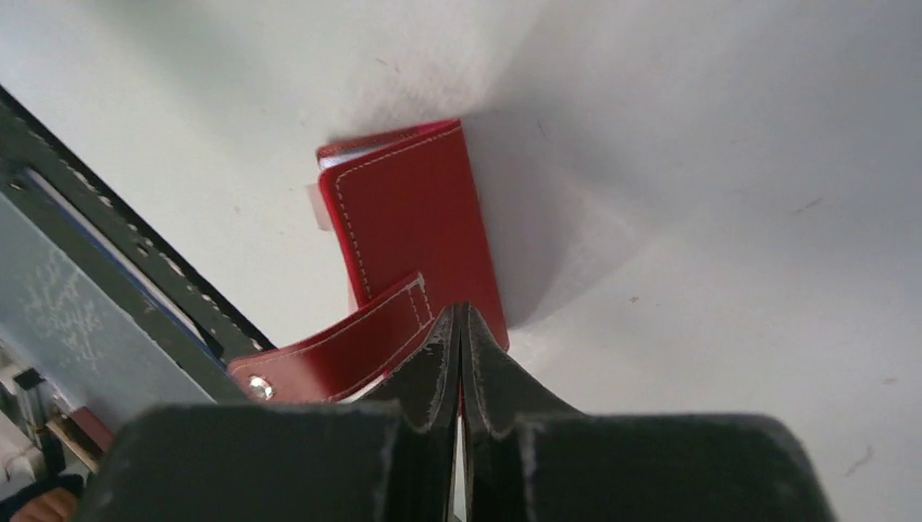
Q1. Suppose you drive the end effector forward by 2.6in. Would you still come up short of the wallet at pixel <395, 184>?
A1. No

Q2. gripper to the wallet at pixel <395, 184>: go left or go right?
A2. left

